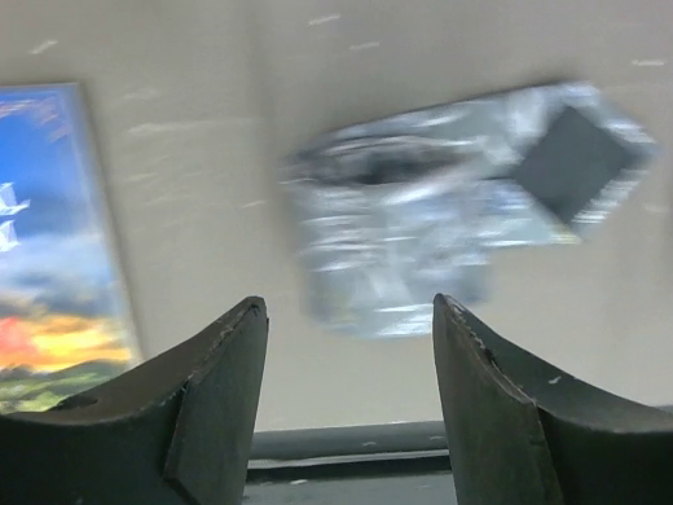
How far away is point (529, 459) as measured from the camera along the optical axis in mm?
67

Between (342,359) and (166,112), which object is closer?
(166,112)

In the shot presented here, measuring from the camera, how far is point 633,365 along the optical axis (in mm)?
285

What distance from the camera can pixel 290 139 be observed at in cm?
24.3

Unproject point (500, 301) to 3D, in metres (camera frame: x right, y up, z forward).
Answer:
(0.089, -0.026, 0.272)

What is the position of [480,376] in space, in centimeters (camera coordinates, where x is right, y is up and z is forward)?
(2.6, -2.3, 9.2)

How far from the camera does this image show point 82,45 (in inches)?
9.03

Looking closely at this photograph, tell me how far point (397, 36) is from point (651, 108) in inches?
4.90

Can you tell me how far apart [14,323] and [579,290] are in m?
0.304

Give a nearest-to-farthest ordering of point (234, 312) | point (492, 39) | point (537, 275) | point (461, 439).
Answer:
point (461, 439) < point (234, 312) < point (492, 39) < point (537, 275)

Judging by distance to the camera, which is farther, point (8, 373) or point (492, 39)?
point (8, 373)

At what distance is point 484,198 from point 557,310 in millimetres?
78

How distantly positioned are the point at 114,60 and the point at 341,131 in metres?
0.110

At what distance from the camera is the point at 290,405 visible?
302mm

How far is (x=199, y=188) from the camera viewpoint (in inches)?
9.96

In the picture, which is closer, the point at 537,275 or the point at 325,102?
the point at 325,102

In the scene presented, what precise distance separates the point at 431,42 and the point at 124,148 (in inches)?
6.08

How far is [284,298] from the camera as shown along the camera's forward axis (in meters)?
0.275

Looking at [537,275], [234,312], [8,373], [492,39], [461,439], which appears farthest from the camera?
[8,373]

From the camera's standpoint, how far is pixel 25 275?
263 millimetres

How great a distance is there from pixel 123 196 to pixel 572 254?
233 mm

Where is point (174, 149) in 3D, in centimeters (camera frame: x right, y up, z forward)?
(-7.9, 5.0, 24.6)

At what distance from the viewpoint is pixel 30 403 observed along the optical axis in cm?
29.3
